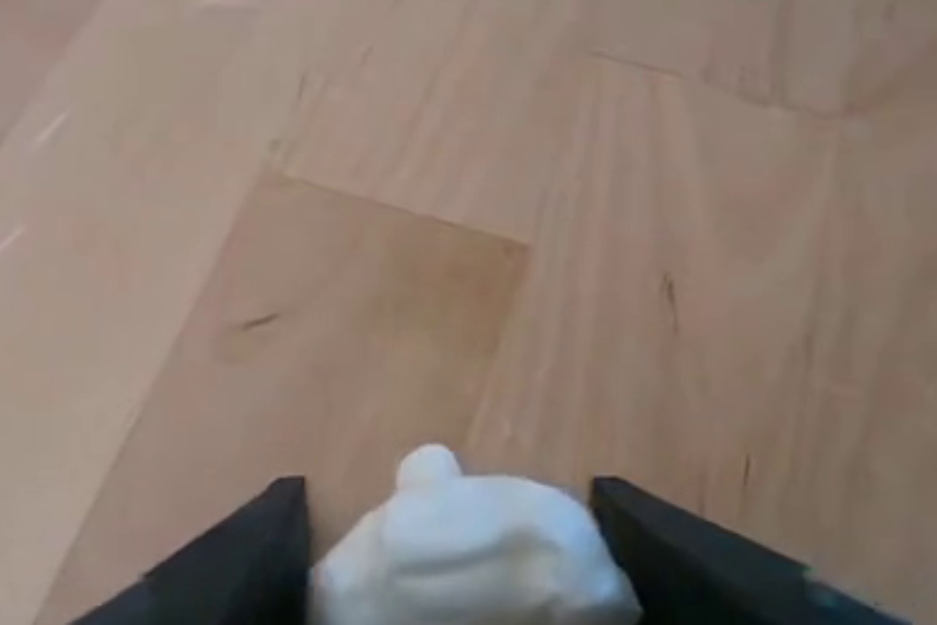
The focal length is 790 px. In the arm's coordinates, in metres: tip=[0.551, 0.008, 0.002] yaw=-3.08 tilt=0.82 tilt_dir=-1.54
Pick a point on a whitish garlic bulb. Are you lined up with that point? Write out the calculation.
Whitish garlic bulb: at (472, 606)
Going straight down, the gripper lands at: (450, 527)
Error right in the picture ≈ -0.002 m
Error up in the picture ≈ -0.017 m
Picture right, in the arm's axes = (cos(yaw), sin(yaw)) = (cos(-3.08), sin(-3.08)) = (-0.998, -0.062)
Picture up, in the arm's axes = (-sin(yaw), cos(yaw)) = (0.062, -0.998)
Move = error right × picture right + error up × picture up = -0.002 × (-0.998, -0.062) + (-0.017) × (0.062, -0.998) = (0.001, 0.017) m
Goal = tip + move = (0.551, 0.008) + (0.001, 0.017) = (0.552, 0.025) m
Length of the move = √(0.001² + 0.017²) = 0.017 m
Lined up (within 0.02 m)? 0.017 < 0.02, so yes
